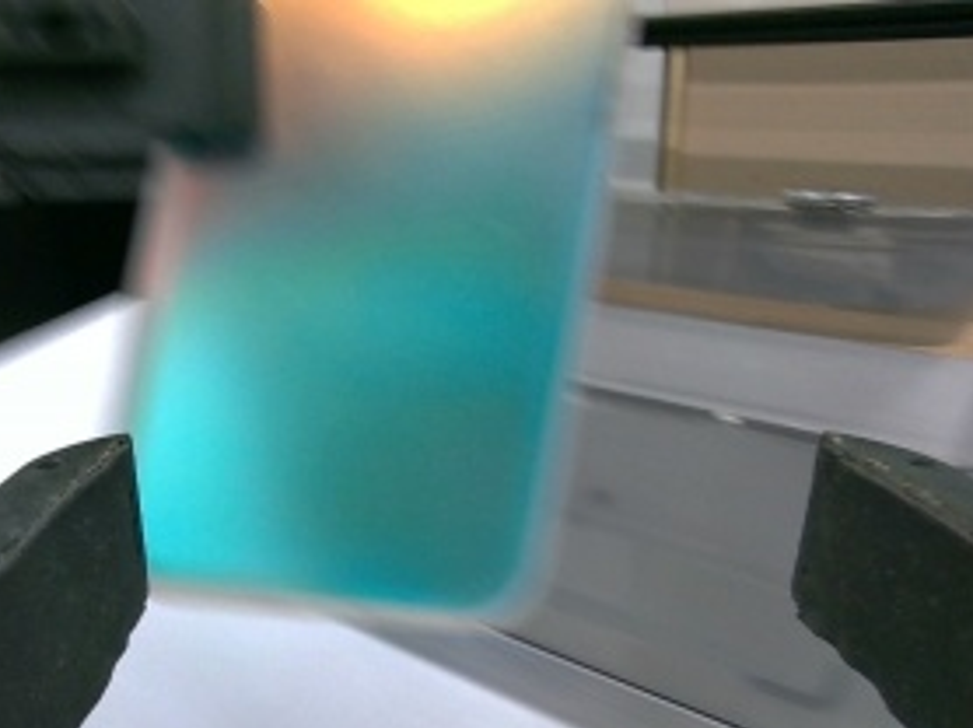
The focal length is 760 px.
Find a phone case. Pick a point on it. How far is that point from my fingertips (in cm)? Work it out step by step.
Where the fingertips would meet: pixel (464, 477), depth ≈ 11.2 cm
Phone case: pixel (365, 271), depth ≈ 12.9 cm
Forward = object depth − fingertip depth = 12.9 − 11.2 = 1.7 cm
Right of the fingertips ≈ -1.5 cm
Down from the fingertips ≈ -3.4 cm
Total distance = √(forward² + right² + down²) = √(1.7² + (-1.5)² + (-3.4)²) = 4.1 cm
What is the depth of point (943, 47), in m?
1.086
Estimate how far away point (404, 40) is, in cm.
12.4
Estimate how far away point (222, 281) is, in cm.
12.9
